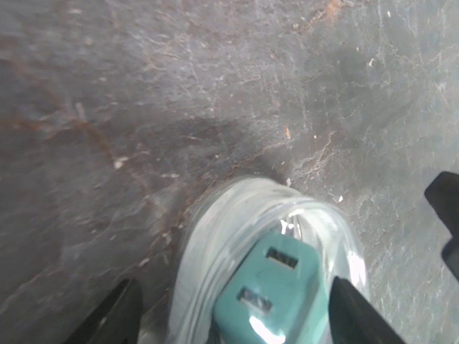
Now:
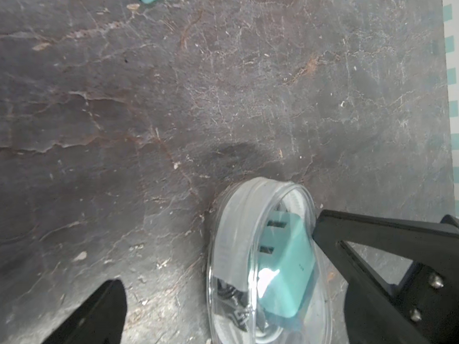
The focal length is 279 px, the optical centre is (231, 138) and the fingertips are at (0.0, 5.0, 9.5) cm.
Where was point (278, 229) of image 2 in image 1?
[283, 268]
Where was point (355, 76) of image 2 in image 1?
[388, 25]
